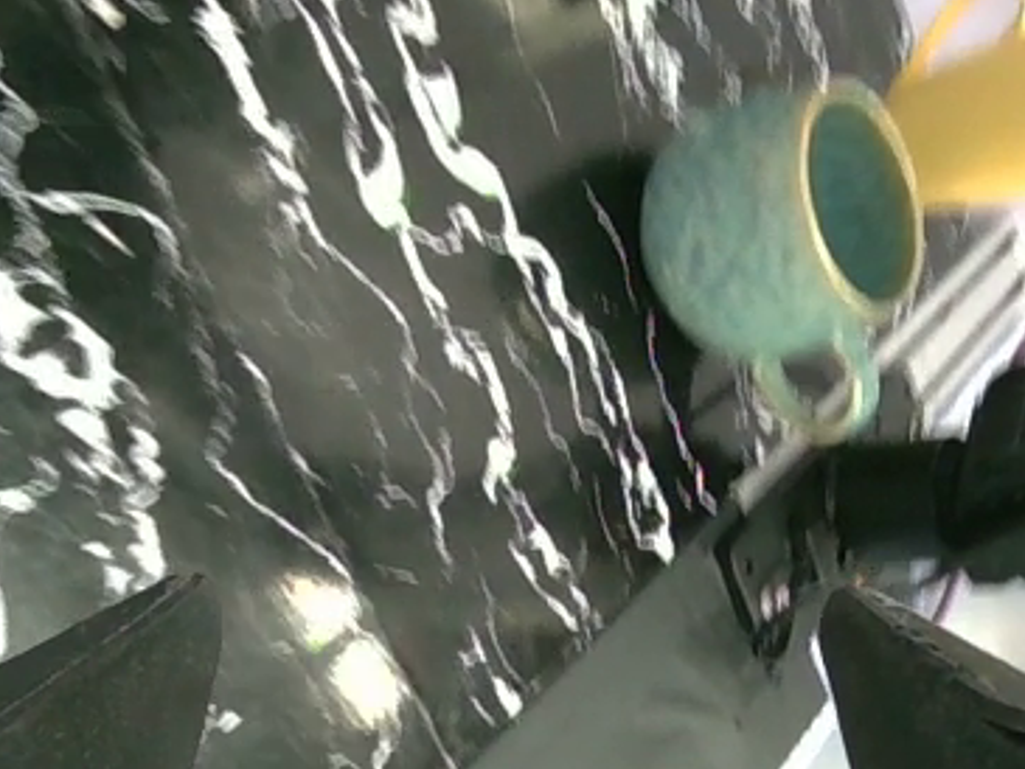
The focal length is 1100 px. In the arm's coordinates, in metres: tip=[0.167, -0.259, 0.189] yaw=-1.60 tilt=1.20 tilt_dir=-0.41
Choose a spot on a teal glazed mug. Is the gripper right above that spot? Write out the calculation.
Teal glazed mug: pixel (784, 214)
Where the gripper would land: (30, 629)
Error right in the image: about 0.223 m
Error up in the image: about 0.157 m
Image right, in the arm's axes = (cos(yaw), sin(yaw)) = (cos(-1.60), sin(-1.60)) = (-0.029, -1.000)
Image up, in the arm's axes = (-sin(yaw), cos(yaw)) = (1.000, -0.029)
Move = error right * image right + error up * image up = 0.223 * (-0.029, -1.000) + 0.157 * (1.000, -0.029) = (0.151, -0.228) m
New position = tip + move = (0.167, -0.259) + (0.151, -0.228) = (0.318, -0.487) m
Distance to move = sqrt(0.151^2 + (-0.228)^2) = 0.273 m
Lined up (within 0.02 m)? 0.273 >= 0.02, so no
